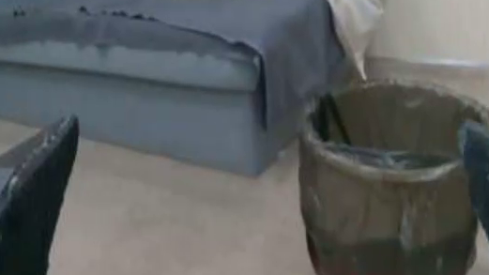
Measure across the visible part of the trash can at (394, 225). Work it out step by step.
Physical size ≈ 21.9 cm
Opposite edges: (301, 213), (475, 237)
Apparent size = sqrt((475 - 301)^2 + (237 - 213)^2) = 176 px
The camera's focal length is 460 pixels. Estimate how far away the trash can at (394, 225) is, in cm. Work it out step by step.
Distance from the camera = focal length * physical size / apparent size = 460 * 21.9 / 176 = 57.2 cm
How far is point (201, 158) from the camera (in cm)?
116.9
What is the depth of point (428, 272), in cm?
55.1
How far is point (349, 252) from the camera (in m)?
0.588
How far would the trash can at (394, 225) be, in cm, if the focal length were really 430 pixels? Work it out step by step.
Distance from the camera = focal length * physical size / apparent size = 430 * 21.9 / 176 = 53.5 cm
